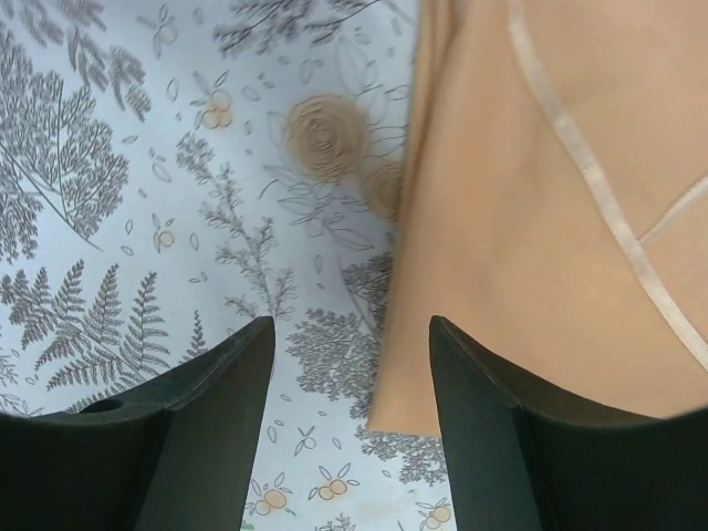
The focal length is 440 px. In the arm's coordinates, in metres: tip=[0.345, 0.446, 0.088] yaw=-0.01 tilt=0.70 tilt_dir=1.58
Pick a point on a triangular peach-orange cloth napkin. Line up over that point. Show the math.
Triangular peach-orange cloth napkin: at (579, 279)
Going straight down, the gripper lands at: (353, 284)
Offset right in the picture ≈ 0.112 m
Offset up in the picture ≈ 0.004 m
Picture right, in the arm's axes = (cos(yaw), sin(yaw)) = (cos(-0.01), sin(-0.01)) = (1.000, -0.010)
Picture up, in the arm's axes = (-sin(yaw), cos(yaw)) = (0.010, 1.000)
Move = offset right · picture right + offset up · picture up = 0.112 · (1.000, -0.010) + 0.004 · (0.010, 1.000) = (0.112, 0.003) m
Target = tip + move = (0.345, 0.446) + (0.112, 0.003) = (0.457, 0.449) m
Distance to move = √(0.112² + 0.003²) = 0.112 m
Lined up before moving (within 0.02 m)? 0.112 ≥ 0.02, so no
